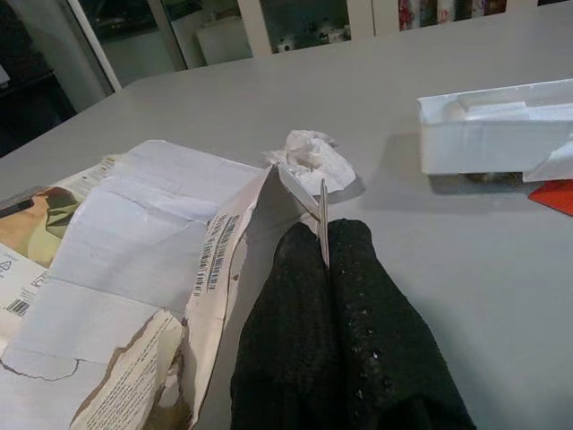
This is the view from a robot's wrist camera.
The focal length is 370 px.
Input: How distant is the spot at pixel (396,305) from the spot at pixel (495,271)? I need it in inches. Reply in plain English.
Output: The spot at pixel (495,271) and the spot at pixel (396,305) are 5.1 inches apart.
Input: From this vantage point, how far off is the spot at pixel (313,270)? I need it in inches. Reply in plain English.
Output: The camera depth at the spot at pixel (313,270) is 2.8 inches.
Input: So how far away from us is the spot at pixel (495,271) in this picture? I need it in inches. Reply in plain English.
Output: The camera depth at the spot at pixel (495,271) is 6.6 inches.
Input: At what distance from the camera does the spot at pixel (367,318) appear? I need it in inches. Reply in plain English.
Output: The spot at pixel (367,318) sits 2.4 inches from the camera.
